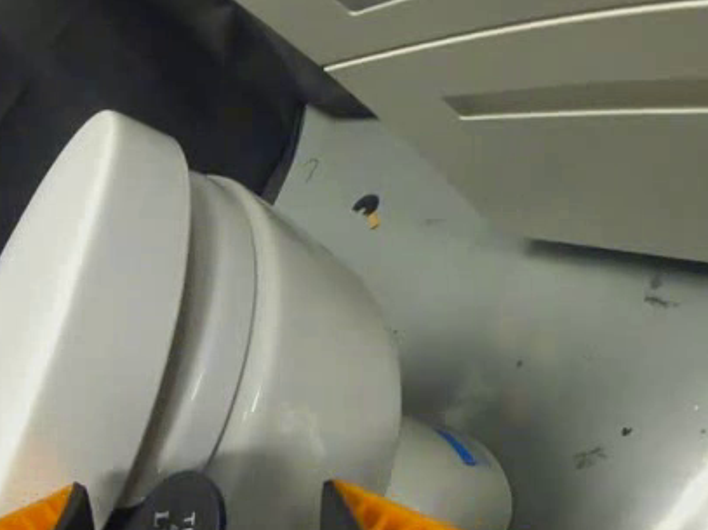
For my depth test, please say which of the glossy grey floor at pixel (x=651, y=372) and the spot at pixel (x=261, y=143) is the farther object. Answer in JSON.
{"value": "spot at pixel (x=261, y=143)"}
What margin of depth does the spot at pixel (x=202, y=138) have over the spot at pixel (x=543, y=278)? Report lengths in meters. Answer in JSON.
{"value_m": 0.474}
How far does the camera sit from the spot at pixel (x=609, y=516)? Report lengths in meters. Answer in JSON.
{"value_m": 0.416}
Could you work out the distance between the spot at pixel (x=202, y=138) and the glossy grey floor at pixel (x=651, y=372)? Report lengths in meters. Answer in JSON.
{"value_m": 0.939}
